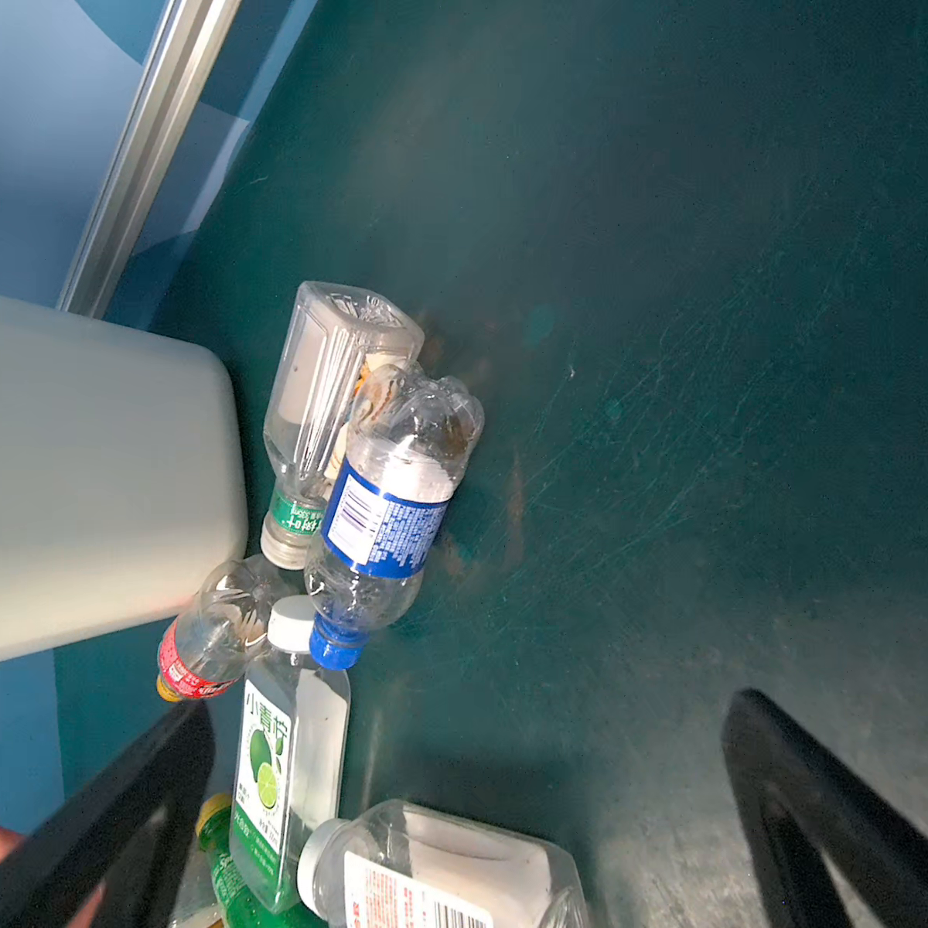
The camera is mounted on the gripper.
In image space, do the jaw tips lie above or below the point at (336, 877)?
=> The jaw tips appear above the point at (336, 877) in the frame.
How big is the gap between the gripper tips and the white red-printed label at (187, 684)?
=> Looks like 13.0 inches.
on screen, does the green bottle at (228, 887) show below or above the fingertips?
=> In the 2D image, the green bottle at (228, 887) is below the fingertips.
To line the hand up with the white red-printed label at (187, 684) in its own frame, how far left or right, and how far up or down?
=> Move the gripper 6.9 inches to the left and 8.5 inches down.
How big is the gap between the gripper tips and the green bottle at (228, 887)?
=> Looks like 13.4 inches.
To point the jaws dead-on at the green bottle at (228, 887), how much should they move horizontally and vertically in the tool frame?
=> In the end effector's frame, pointing the fingers straight at the green bottle at (228, 887) calls for a shift of 5.4 inches to the left and 11.6 inches down.
